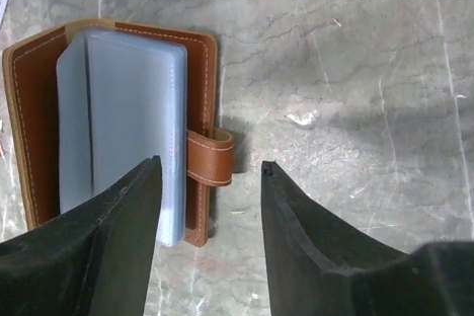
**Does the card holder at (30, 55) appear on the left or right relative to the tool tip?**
left

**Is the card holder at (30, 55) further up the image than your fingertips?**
yes

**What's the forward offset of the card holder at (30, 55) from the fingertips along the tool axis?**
3.7 centimetres

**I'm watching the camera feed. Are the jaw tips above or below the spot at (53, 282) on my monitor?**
above

